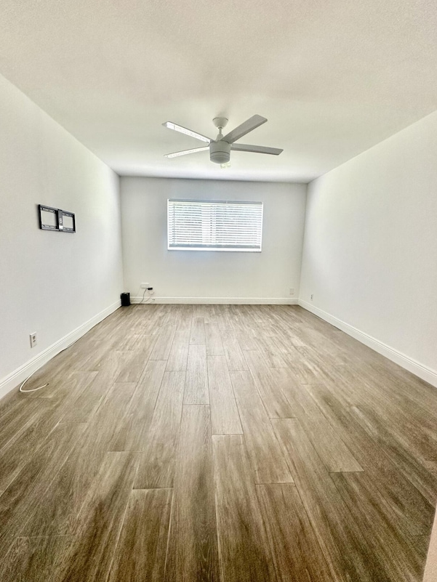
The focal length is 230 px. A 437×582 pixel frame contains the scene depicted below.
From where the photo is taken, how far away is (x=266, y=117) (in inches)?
87.0

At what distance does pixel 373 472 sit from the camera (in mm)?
1279

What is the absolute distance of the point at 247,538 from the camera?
3.19ft

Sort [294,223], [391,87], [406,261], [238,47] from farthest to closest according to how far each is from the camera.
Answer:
[294,223] > [406,261] > [391,87] > [238,47]

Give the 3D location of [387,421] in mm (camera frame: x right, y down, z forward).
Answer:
(1175, 903, 1657)

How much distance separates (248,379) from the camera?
6.94 feet

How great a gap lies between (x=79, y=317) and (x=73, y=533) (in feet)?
8.08

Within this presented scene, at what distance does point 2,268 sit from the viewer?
175cm

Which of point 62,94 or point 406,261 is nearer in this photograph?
point 62,94

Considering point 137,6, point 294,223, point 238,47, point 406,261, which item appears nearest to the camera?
point 137,6

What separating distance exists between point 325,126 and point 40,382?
11.9ft

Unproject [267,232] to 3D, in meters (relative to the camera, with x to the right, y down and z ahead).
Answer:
(1.00, -1.20, 4.69)

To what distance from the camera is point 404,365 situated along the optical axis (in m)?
2.42

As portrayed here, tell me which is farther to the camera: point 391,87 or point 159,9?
point 391,87

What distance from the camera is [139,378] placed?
2093 mm

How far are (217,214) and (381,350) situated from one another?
11.3 ft

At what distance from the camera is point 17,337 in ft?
6.31

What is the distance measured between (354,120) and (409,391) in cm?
255

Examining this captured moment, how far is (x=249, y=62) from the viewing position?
152cm

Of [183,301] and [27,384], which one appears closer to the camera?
[27,384]

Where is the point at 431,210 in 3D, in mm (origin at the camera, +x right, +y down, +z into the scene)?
(1969, -754, 2152)

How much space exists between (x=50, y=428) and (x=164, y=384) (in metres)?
0.80

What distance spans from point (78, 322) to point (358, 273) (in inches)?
148
